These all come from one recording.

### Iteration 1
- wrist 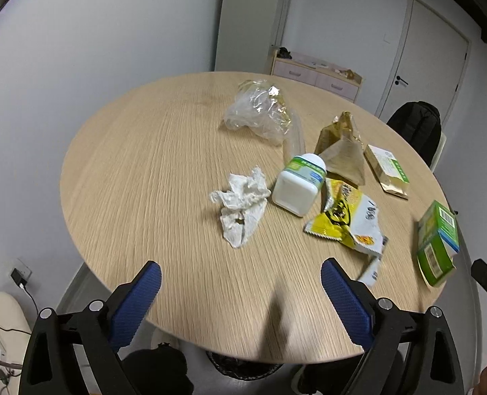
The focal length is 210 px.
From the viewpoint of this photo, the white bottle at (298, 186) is 18.1 cm away.
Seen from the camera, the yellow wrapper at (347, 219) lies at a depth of 19.0 cm.
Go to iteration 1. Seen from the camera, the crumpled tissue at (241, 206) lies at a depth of 17.0 cm.
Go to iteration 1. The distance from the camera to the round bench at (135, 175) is 21.7 cm.

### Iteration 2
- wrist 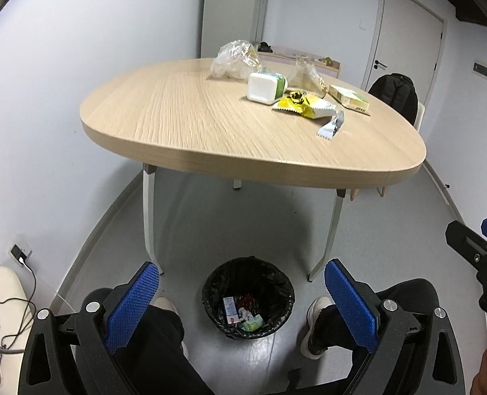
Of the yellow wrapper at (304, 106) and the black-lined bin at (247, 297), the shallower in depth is the yellow wrapper.

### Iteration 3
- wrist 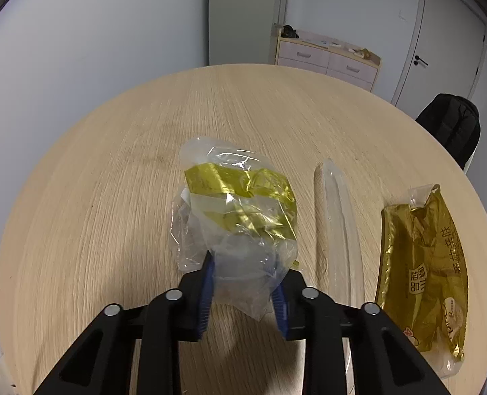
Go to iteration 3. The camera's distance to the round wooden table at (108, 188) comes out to 18.2 cm.

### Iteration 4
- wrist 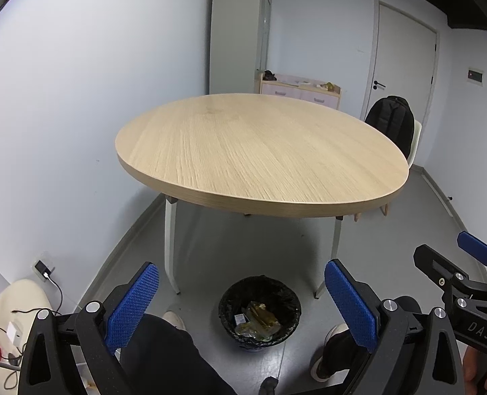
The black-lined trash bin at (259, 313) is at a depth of 71.0 cm.
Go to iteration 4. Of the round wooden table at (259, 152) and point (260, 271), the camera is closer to the round wooden table at (259, 152).
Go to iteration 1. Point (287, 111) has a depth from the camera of 27.7 cm.
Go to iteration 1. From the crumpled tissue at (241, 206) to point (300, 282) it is 8.0 cm.
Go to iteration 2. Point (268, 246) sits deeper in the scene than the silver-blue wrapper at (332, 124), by 76.6 cm.
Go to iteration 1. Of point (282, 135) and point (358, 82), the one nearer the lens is point (282, 135).
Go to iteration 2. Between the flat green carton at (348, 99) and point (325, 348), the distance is 71.3 cm.
